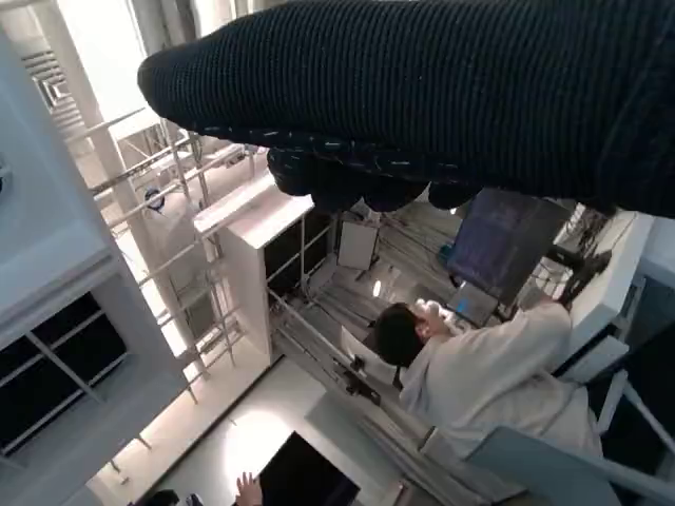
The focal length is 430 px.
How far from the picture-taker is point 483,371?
1156 millimetres

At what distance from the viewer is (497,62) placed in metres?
0.057

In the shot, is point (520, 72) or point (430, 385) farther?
point (430, 385)

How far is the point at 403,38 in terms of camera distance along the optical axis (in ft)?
0.204

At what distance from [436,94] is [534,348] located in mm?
1200

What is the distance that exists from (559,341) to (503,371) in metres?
0.163

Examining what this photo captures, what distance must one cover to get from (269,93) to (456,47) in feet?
0.104

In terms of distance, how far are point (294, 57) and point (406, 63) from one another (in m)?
0.019

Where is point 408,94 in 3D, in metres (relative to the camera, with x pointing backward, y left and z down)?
(-0.063, -0.011, -0.023)

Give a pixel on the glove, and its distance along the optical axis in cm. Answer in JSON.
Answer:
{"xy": [422, 100], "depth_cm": 6.2}

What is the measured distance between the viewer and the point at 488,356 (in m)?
1.152

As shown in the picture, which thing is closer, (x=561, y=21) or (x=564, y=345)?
(x=561, y=21)

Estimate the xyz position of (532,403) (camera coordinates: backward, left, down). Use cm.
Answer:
(-111.6, -51.7, 40.1)

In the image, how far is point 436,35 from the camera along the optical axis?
0.197 ft

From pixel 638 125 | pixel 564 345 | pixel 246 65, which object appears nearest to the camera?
pixel 638 125

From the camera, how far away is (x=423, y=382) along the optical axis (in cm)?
126.4

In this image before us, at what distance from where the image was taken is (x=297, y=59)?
0.069 metres

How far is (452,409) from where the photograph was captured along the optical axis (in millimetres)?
1194
